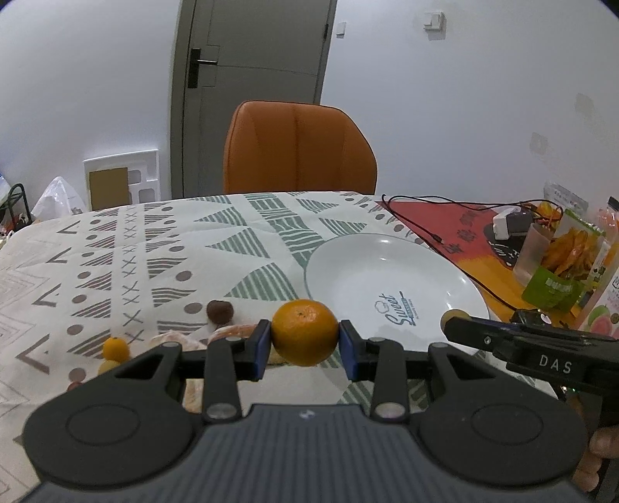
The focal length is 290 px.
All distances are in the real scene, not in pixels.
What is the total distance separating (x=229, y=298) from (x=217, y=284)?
25 mm

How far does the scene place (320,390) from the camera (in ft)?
0.704

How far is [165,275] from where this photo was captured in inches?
11.45

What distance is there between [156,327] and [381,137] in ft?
4.157

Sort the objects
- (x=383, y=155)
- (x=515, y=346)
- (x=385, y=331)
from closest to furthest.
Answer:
(x=515, y=346), (x=385, y=331), (x=383, y=155)

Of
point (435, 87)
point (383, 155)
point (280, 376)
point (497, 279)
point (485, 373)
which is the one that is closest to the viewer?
point (485, 373)

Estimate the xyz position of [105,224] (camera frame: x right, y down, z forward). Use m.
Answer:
(-0.310, -0.051, 0.363)

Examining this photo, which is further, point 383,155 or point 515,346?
point 383,155

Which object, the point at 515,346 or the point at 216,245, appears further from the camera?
the point at 216,245

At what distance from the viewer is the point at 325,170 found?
32.99 inches

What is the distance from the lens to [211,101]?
1365 millimetres

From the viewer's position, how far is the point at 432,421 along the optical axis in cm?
5.2

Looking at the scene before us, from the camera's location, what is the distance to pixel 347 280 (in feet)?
1.065

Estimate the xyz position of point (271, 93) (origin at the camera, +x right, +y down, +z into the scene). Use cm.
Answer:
(-20.7, -96.3, 148.0)

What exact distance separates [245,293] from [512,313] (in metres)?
0.369

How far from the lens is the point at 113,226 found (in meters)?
0.364

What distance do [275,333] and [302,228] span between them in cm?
28.8

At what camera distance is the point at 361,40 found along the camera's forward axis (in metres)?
1.162

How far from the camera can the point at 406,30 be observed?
35.07 inches

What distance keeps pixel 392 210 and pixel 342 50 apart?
1315 mm

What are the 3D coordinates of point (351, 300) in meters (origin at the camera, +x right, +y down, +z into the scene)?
(0.048, 0.046, 0.304)

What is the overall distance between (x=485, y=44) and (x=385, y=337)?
1.007 metres

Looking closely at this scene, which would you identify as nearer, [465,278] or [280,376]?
[280,376]
